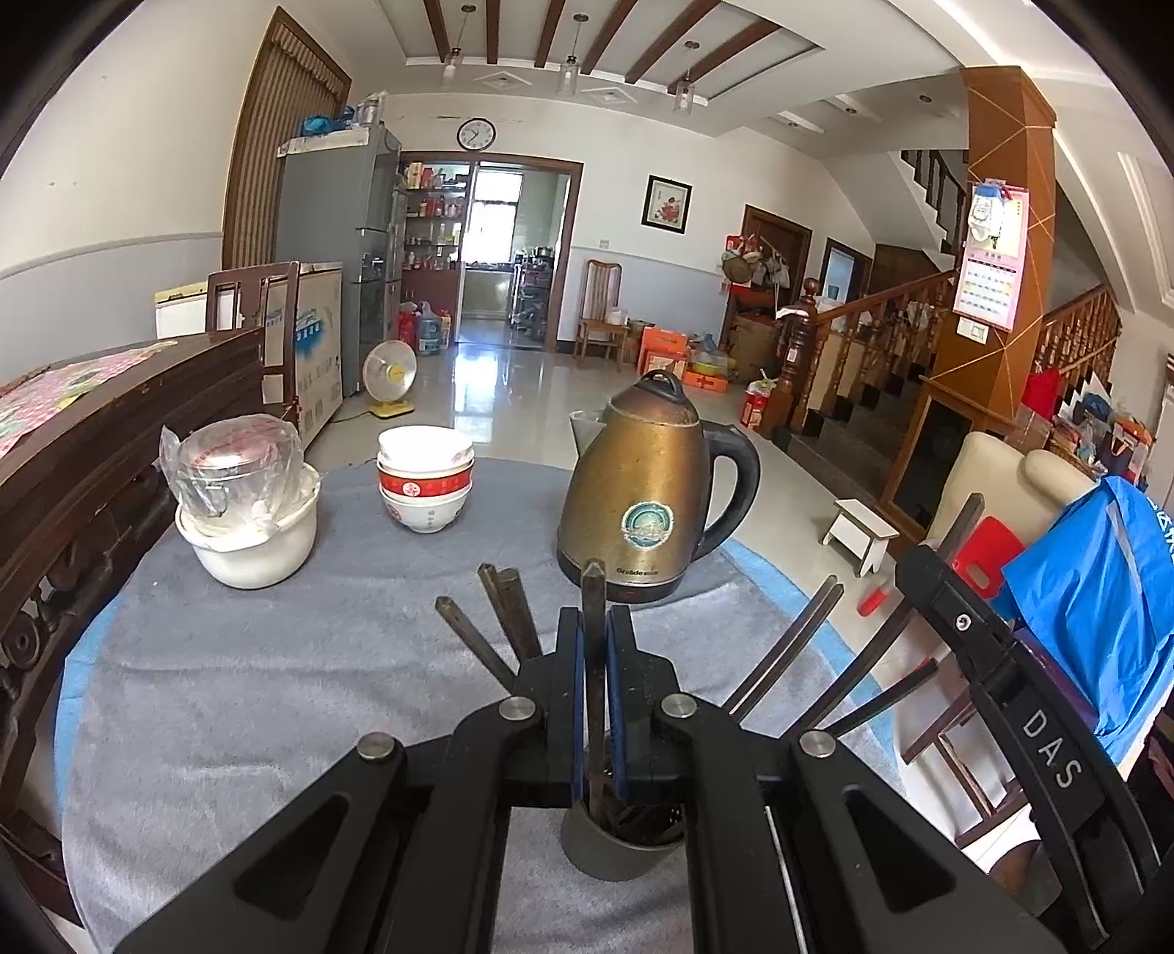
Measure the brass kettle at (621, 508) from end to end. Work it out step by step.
Actual size ≈ 22.3 cm
Endpoints: (566, 575), (698, 417)
Apparent size = √((698 - 566)² + (575 - 417)²) = 206 px
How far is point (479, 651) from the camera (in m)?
0.169
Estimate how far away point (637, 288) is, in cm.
431.5
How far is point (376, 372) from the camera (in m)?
2.266
